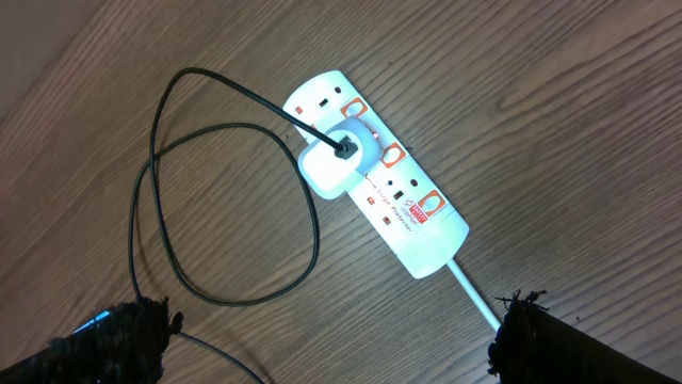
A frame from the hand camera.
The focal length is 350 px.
- end effector tip to the dark narrow connector at 344,154 distance: 184 mm
